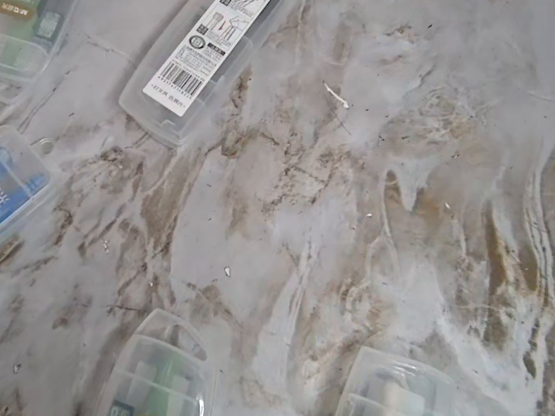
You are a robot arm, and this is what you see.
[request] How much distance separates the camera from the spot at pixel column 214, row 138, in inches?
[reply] 10.4 in
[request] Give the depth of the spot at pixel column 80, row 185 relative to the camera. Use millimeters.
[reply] 240 mm
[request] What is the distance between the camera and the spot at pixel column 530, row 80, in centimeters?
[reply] 31.4 cm
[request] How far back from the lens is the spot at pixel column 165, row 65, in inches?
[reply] 9.9 in
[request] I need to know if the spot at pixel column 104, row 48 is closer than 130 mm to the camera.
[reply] no
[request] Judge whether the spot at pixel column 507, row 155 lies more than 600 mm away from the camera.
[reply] no
